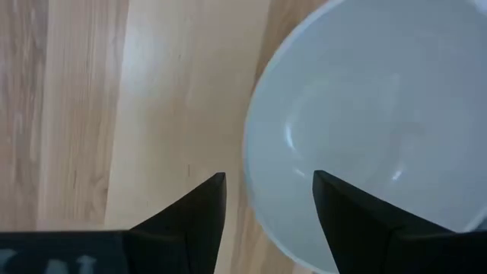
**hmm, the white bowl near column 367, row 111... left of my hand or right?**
Right.

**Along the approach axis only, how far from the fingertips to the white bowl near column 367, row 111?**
~3.1 inches.

